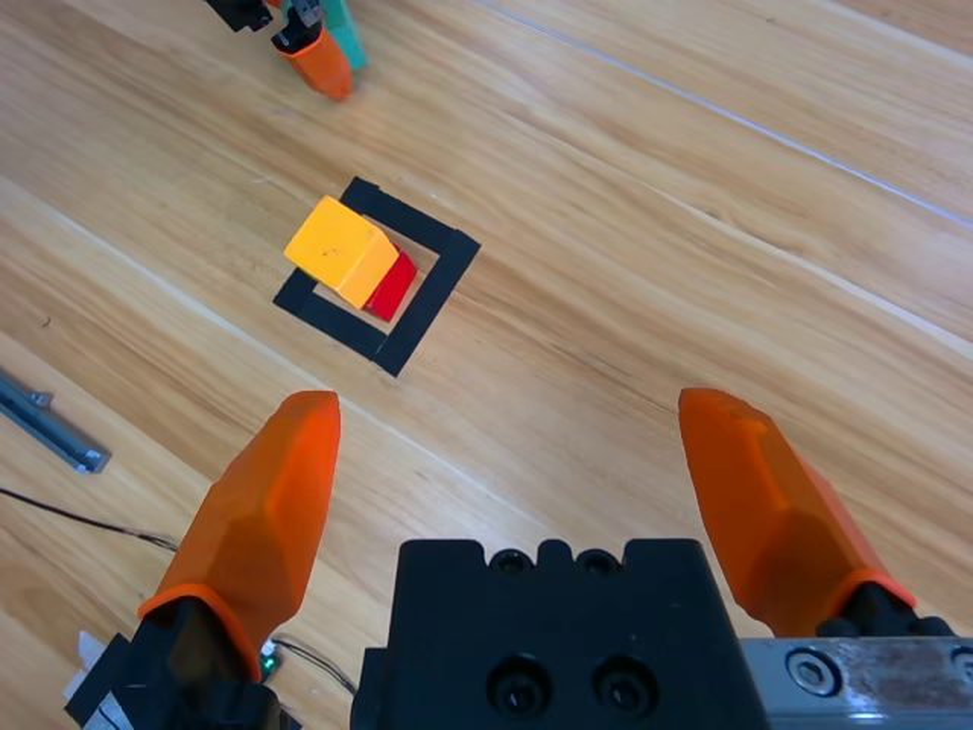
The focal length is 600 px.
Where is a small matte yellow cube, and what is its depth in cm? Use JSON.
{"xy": [339, 247], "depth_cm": 31.1}
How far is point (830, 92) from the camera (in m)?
0.376
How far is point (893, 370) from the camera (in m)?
0.344
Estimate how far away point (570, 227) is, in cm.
38.1
